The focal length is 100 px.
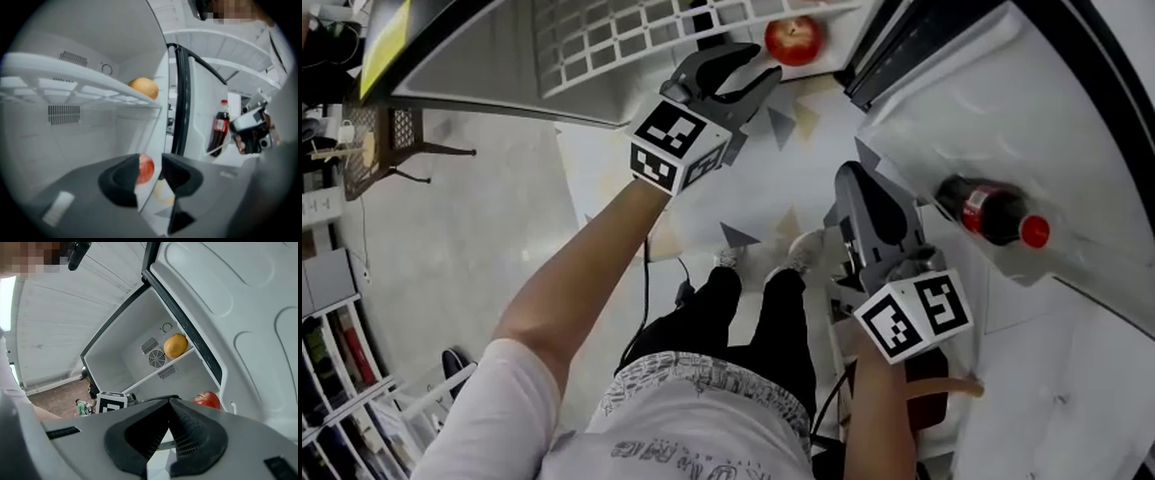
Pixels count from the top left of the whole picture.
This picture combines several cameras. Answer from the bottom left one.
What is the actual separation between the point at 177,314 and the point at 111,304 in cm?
256.8

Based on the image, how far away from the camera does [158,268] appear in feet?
0.444

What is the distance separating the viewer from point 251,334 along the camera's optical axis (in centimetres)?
7.8

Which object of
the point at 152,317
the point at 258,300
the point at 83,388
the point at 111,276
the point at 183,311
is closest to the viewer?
the point at 258,300

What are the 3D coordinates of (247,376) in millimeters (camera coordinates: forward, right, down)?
(107, 144, 28)

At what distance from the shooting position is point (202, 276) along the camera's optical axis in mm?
92

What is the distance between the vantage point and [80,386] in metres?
4.175

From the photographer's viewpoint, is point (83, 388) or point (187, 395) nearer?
point (187, 395)

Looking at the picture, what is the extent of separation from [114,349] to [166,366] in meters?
0.302

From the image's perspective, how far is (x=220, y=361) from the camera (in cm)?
12.2

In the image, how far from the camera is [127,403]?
0.200 m

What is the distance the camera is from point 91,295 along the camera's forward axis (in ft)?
5.484

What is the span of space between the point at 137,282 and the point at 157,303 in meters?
2.269

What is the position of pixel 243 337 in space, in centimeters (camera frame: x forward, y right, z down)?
(9.0, 11.6, -2.7)

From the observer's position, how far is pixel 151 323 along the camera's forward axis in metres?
0.419

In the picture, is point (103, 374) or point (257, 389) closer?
point (257, 389)

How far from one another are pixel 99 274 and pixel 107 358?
1.818m

